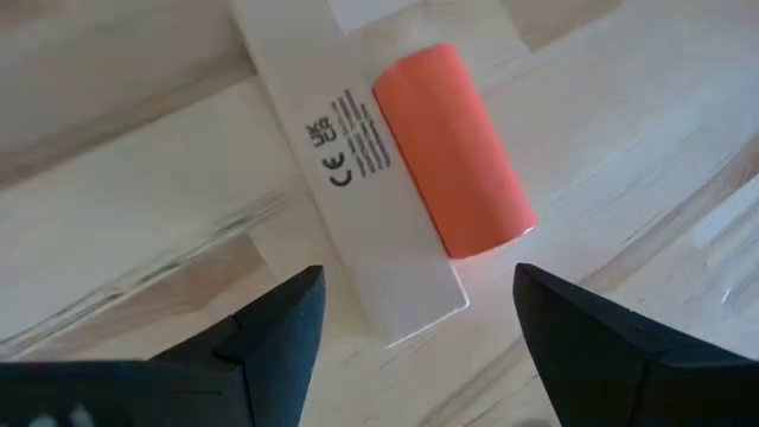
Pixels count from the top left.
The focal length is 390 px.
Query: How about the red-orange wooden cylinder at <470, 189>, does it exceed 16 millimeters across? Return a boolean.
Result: true
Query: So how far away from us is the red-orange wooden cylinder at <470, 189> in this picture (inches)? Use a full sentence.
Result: The distance between the lens and the red-orange wooden cylinder at <470, 189> is 4.6 inches.
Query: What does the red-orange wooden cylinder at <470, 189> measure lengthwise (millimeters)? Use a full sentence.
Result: The estimated length of the red-orange wooden cylinder at <470, 189> is 64 millimeters.
